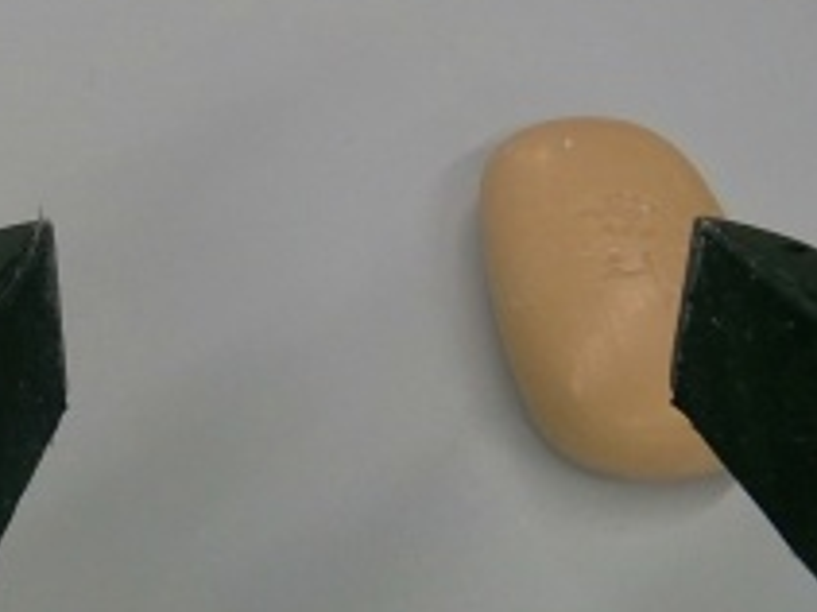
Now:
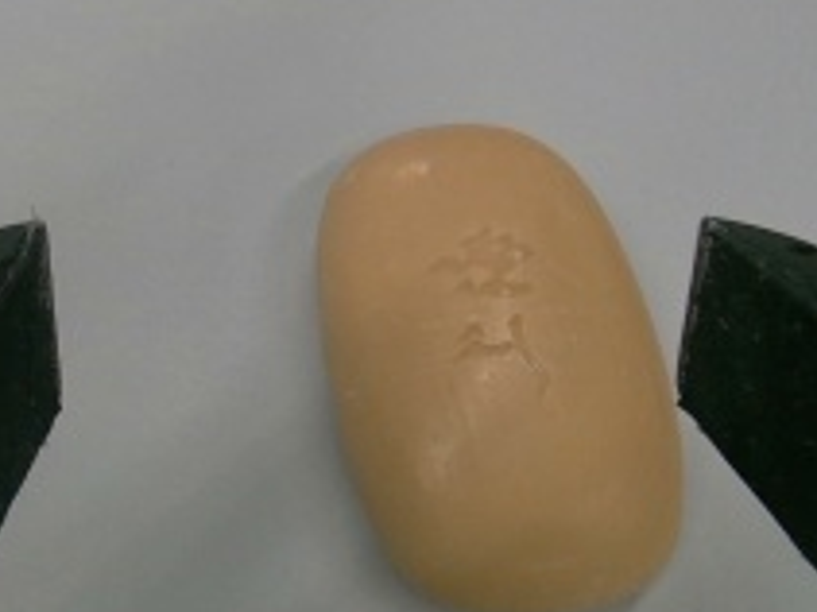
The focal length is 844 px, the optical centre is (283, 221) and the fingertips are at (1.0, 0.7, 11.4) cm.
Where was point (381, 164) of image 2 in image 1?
[533, 140]
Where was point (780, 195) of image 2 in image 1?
out of view
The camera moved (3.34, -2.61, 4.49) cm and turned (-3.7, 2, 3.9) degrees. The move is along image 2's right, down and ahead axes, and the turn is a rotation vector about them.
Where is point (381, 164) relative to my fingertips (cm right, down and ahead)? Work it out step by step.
Same point in image 1: (533, 140)
Lens distortion: small
With the camera's turn undone = (533, 140) rotated by (3.7, -2, -3.9) degrees = (495, 70)
Shift in x = 495 − 381 = 114 px
Pixels from centre = 495 − 283 = 212 px
Depth = (focal length × move right − pixels from centre × move ahead) ÷ shift = (844 × 3.34 − 212 × 4.49) ÷ 114 = (2818.96 − 951.88) ÷ 114 = 1867.08 ÷ 114 = 16.4 cm
Right of the camera = (x − centre x) × depth ÷ focal length = (381 − 283) × 16.4 ÷ 844 = 1.9 cm
Down from the camera = (y − centre y) × depth ÷ focal length = (164 − 221) × 16.4 ÷ 844 = -1.1 cm
From the fingertips = (right, down, depth) − fingertips = (1.9, -1.1, 16.4) − (1.0, 0.7, 11.4) = (0.9, -1.8, 5.0) cm
Between the fingers? no
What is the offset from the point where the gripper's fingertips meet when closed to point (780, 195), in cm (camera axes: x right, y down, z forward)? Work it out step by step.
Same point in image 1: out of view, so can't triangulate
Depth by eye ≈ 17.9 cm
Right of the camera = (x − centre x) × depth ÷ focal length = (780 − 283) × 17.9 ÷ 844 = 10.5 cm
Down from the camera = (y − centre y) × depth ÷ focal length = (195 − 221) × 17.9 ÷ 844 = -0.6 cm
From the fingertips = (right, down, depth) − fingertips = (10.5, -0.6, 17.9) − (1.0, 0.7, 11.4) = (9.5, -1.3, 6.5) cm
Between the fingers? no
